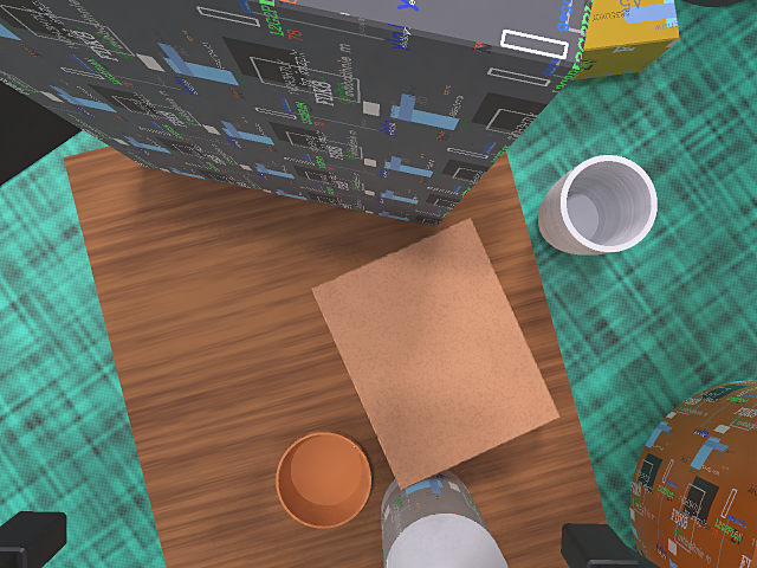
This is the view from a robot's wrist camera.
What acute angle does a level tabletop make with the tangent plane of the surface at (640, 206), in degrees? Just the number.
89
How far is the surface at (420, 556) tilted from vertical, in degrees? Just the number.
29
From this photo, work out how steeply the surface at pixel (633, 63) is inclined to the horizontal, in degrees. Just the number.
90
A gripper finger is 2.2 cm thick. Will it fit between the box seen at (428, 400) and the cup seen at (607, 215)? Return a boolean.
True
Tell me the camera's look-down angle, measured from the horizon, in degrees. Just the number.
88
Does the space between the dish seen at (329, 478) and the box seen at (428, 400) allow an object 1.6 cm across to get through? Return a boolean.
False
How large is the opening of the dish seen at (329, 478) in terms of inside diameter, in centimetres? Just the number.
4.9
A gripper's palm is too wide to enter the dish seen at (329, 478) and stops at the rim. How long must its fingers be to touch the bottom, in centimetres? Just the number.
2.0
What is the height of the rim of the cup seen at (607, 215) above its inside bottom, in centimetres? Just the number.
5.3
